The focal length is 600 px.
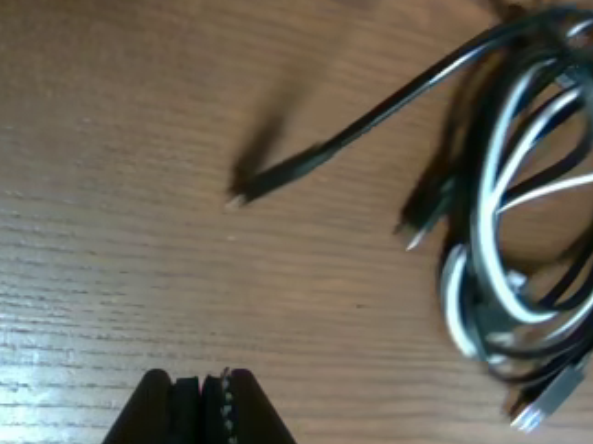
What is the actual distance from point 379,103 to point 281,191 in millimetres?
48

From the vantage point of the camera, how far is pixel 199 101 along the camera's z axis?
0.602 ft

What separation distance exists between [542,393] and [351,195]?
15.8cm

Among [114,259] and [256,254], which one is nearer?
[114,259]

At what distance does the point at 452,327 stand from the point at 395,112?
101mm

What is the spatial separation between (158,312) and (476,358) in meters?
0.16

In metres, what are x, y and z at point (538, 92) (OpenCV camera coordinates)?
(0.094, -0.051, 0.250)

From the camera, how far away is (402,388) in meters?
0.27

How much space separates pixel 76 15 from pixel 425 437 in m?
0.23

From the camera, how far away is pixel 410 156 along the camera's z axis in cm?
23.3

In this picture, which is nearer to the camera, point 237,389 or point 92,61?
point 237,389

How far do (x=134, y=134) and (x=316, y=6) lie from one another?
73 mm

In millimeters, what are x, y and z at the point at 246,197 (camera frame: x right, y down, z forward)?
(-17, -8, 202)

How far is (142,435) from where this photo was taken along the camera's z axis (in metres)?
0.07

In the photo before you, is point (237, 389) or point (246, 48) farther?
point (246, 48)

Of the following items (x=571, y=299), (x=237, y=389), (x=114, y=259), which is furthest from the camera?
(x=571, y=299)

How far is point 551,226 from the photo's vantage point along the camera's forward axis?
287mm

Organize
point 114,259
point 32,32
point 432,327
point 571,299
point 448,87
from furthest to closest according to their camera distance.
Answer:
point 571,299, point 432,327, point 448,87, point 114,259, point 32,32

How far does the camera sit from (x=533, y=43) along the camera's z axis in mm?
245

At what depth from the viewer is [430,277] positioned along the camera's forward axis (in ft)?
0.85

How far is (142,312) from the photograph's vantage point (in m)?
0.20

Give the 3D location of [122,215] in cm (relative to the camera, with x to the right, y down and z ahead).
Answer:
(-5.5, -0.2, 18.1)

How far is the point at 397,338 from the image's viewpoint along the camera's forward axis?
0.849 feet
